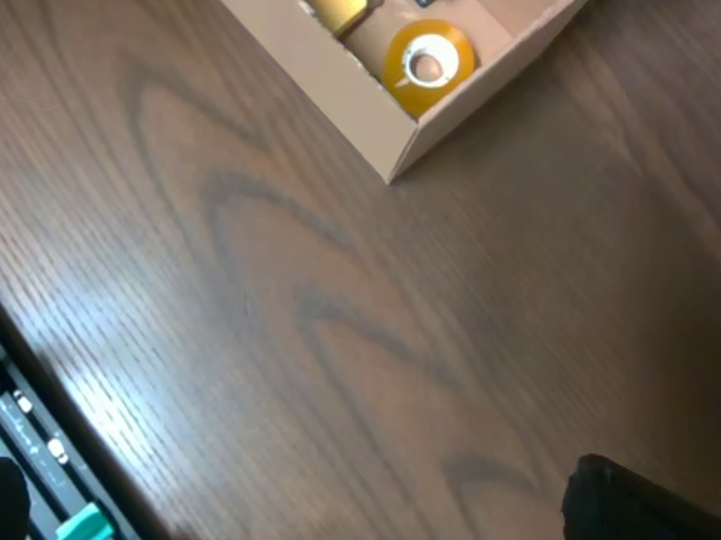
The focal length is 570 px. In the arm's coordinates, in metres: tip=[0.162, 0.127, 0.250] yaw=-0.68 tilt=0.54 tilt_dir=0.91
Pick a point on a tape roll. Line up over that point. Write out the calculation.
Tape roll: at (434, 61)
Spot straight below the gripper: (294, 395)
Error right in the image ~ 0.089 m
Error up in the image ~ 0.212 m
Image right, in the arm's axes = (cos(yaw), sin(yaw)) = (cos(-0.68), sin(-0.68)) = (0.778, -0.629)
Image up, in the arm's axes = (-sin(yaw), cos(yaw)) = (0.629, 0.778)
Move = error right * image right + error up * image up = 0.089 * (0.778, -0.629) + 0.212 * (0.629, 0.778) = (0.203, 0.109) m
Goal = tip + move = (0.162, 0.127) + (0.203, 0.109) = (0.365, 0.236) m
Length of the move = sqrt(0.203**2 + 0.109**2) = 0.230 m
Lined up to begin with (within 0.02 m)? 0.230 >= 0.02, so no
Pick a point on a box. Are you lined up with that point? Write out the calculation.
Box: at (510, 18)
Spot straight below the gripper: (294, 395)
Error right in the image ~ 0.143 m
Error up in the image ~ 0.247 m
Image right, in the arm's axes = (cos(yaw), sin(yaw)) = (cos(-0.68), sin(-0.68)) = (0.778, -0.629)
Image up, in the arm's axes = (-sin(yaw), cos(yaw)) = (0.629, 0.778)
Move = error right * image right + error up * image up = 0.143 * (0.778, -0.629) + 0.247 * (0.629, 0.778) = (0.267, 0.102) m
Goal = tip + move = (0.162, 0.127) + (0.267, 0.102) = (0.429, 0.229) m
Length of the move = sqrt(0.267**2 + 0.102**2) = 0.286 m
Lined up (within 0.02 m)? 0.286 >= 0.02, so no
